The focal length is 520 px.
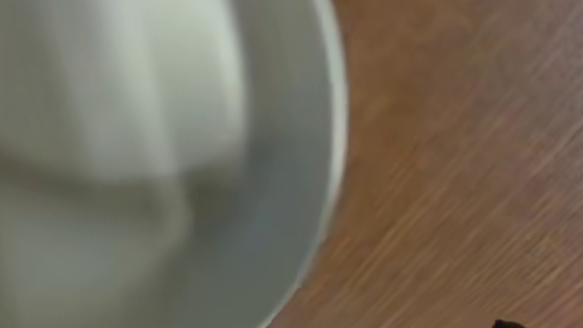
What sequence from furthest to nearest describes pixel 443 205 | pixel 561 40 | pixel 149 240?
pixel 149 240 > pixel 443 205 > pixel 561 40

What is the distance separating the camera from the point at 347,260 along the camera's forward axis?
0.196 m

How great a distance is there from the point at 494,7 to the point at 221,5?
0.279ft

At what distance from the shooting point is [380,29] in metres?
0.170

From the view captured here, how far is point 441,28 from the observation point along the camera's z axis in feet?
0.548

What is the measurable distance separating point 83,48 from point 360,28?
10.3 centimetres

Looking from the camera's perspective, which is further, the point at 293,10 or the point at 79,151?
the point at 79,151

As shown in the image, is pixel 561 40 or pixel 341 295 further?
pixel 341 295

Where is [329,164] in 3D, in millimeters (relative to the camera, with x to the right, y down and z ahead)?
(13, 0, 186)

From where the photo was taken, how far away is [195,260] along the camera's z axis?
0.208m

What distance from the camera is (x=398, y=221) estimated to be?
0.188 metres

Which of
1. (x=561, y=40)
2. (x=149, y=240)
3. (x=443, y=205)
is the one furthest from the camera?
(x=149, y=240)

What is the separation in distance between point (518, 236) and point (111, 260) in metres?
0.156

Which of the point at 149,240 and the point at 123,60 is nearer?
the point at 123,60

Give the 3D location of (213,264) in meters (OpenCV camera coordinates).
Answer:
(-0.032, 0.041, 0.207)

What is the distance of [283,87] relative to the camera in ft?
0.594

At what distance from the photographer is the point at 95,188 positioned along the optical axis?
20.7cm

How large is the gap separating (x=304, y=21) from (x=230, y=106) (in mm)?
39

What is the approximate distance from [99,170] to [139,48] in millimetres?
54

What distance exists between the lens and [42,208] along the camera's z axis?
214 millimetres

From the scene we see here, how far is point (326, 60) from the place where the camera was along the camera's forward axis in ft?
0.577

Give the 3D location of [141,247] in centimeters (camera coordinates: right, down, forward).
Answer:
(-6.3, 3.5, 21.1)

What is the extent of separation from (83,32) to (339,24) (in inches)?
3.76
